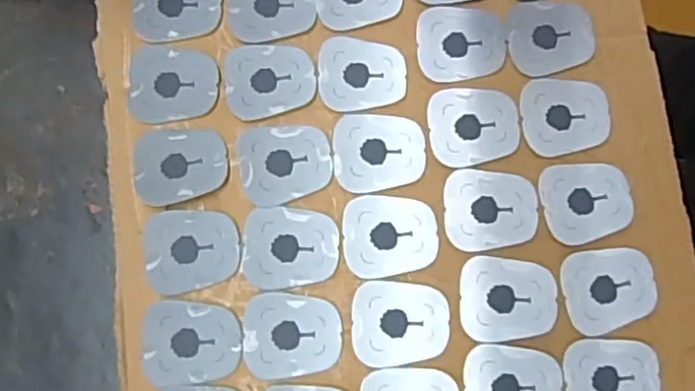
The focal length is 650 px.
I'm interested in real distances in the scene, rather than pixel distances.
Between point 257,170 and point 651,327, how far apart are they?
17.5 cm

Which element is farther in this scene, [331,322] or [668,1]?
[668,1]

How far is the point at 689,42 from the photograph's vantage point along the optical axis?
51.4 cm

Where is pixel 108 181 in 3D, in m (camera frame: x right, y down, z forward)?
(-0.103, -0.006, 0.281)

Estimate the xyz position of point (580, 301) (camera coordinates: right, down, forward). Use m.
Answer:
(0.095, 0.044, 0.270)

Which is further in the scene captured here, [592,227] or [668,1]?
[668,1]

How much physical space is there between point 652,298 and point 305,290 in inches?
5.62

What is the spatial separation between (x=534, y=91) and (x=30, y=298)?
0.23m

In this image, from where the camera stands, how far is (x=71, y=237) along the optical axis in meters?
0.28

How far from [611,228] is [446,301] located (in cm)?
7.7

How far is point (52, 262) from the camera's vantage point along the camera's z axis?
0.898 feet

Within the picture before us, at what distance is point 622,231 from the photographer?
275mm

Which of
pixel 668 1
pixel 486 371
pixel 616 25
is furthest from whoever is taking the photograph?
pixel 668 1

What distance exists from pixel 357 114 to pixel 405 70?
0.096 feet

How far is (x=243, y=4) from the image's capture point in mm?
287

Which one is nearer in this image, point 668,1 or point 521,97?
point 521,97

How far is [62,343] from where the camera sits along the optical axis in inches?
10.60

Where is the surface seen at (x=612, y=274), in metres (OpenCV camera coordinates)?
(0.109, 0.032, 0.271)

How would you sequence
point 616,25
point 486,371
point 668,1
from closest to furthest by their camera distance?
point 486,371 < point 616,25 < point 668,1

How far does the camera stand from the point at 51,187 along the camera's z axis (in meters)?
0.28

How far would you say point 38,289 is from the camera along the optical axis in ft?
0.89

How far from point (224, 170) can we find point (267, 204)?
2.3 cm

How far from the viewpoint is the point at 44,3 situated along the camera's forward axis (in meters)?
0.29
